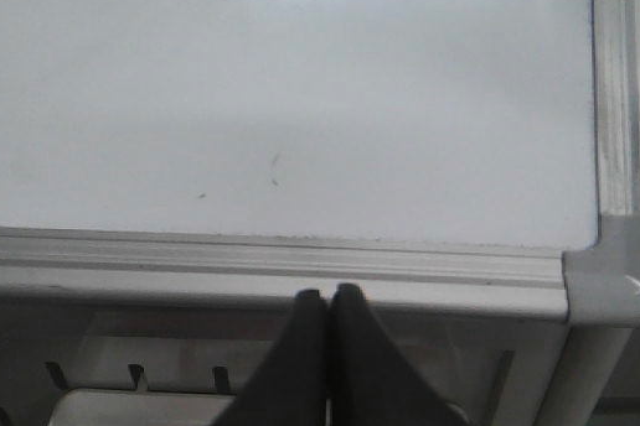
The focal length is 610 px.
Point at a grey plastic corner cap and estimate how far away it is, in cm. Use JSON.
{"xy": [622, 279], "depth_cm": 17.5}
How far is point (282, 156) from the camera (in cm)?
18.8
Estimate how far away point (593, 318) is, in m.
0.174
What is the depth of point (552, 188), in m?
0.184
